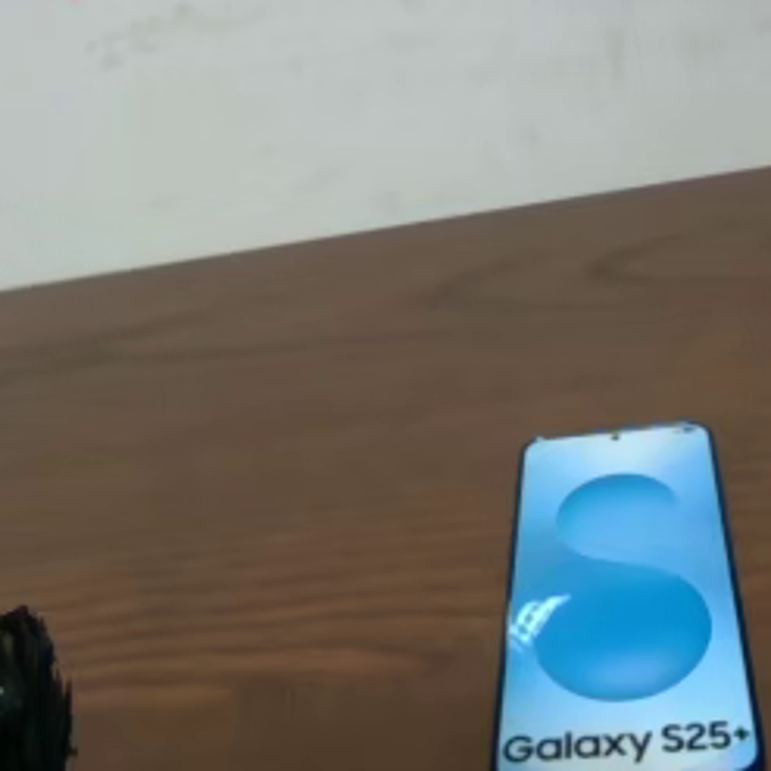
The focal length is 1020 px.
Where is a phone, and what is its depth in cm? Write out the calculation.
Position in the image: (625, 682)
Endpoints: (508, 621), (738, 603)
Size in the image = √((738 - 508)² + (621 - 603)²) = 231 px
True size ≈ 7.2 cm
Depth = focal length × true size / size in the image = 1020 × 7.2 / 231 = 31.8 cm
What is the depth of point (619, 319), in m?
0.486
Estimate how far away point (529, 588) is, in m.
0.334
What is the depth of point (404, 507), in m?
0.389
